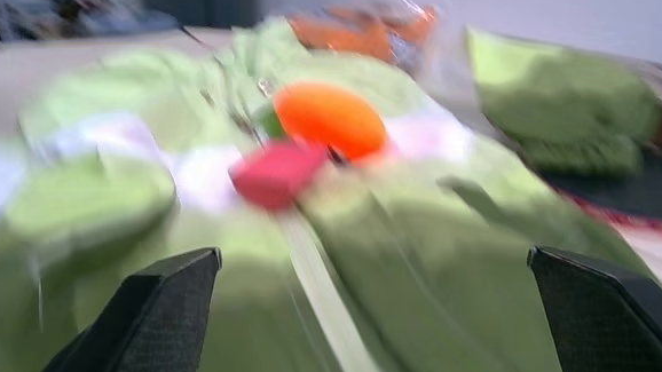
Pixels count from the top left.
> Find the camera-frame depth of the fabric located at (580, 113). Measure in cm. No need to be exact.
Roughly 35 centimetres.
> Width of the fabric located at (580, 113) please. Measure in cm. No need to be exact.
Something like 15 centimetres.
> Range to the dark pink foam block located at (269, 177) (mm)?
Around 278 millimetres.
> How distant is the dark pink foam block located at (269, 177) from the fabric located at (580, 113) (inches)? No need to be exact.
~10 inches
